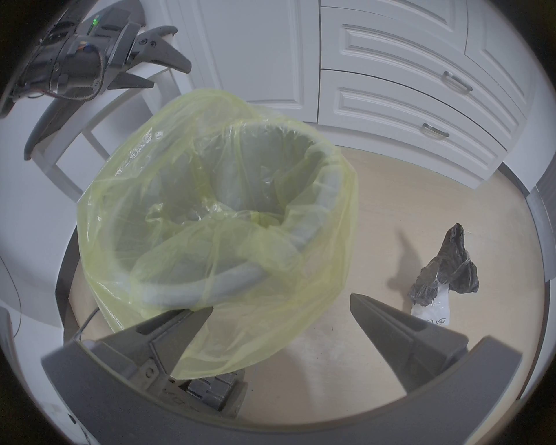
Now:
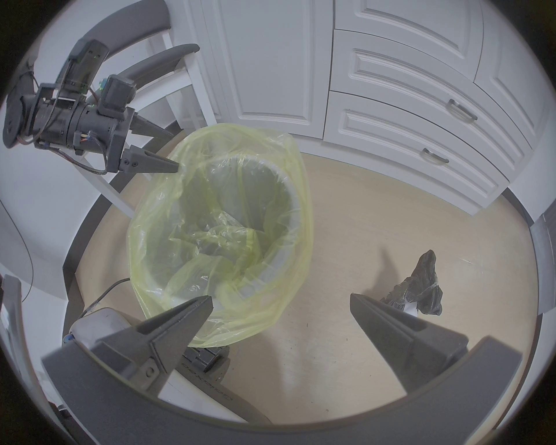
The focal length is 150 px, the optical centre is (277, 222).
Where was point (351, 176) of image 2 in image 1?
[351, 159]
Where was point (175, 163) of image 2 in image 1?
moved
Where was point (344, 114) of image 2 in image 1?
[338, 93]
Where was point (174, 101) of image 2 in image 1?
[152, 100]
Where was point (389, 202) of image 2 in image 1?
[395, 181]
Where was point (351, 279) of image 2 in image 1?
[372, 269]
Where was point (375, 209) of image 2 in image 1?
[383, 190]
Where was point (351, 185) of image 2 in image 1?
[353, 168]
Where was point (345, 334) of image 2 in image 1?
hidden
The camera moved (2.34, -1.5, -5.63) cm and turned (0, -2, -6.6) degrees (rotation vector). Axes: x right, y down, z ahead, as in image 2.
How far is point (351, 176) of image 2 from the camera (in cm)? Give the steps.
Same point in image 1: (351, 159)
Lens distortion: too large to triangulate
Depth ≈ 51.0 cm
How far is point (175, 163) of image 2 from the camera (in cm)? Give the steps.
Same point in image 1: it moved, so can't triangulate
Depth ≈ 16.8 cm
